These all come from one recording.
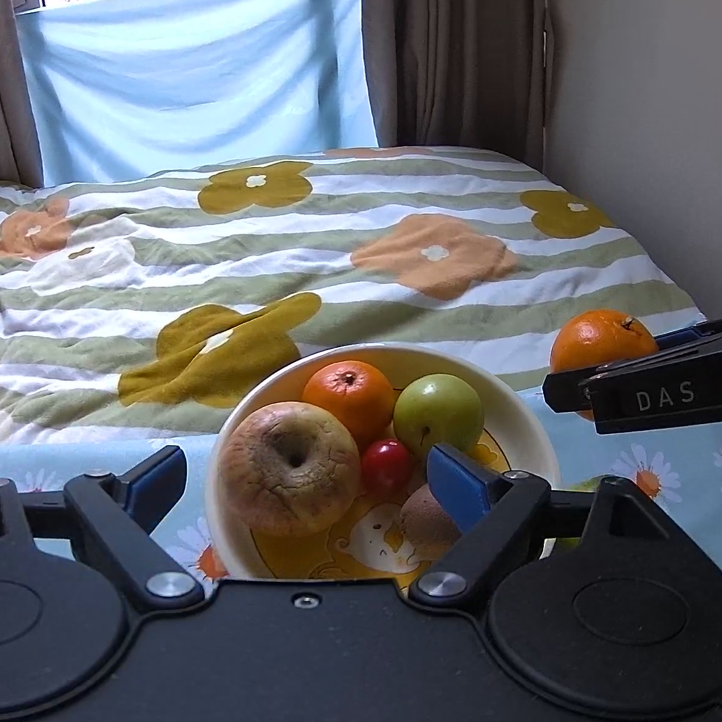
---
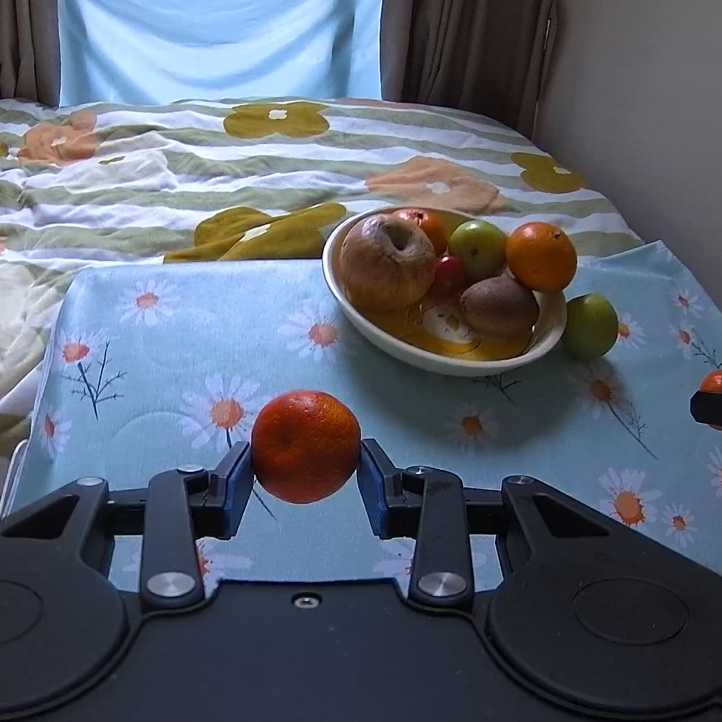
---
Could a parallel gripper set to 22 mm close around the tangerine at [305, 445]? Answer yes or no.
no
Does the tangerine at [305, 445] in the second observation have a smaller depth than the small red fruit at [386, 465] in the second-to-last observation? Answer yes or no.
yes
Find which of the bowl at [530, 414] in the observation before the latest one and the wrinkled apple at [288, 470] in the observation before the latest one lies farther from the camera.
the bowl
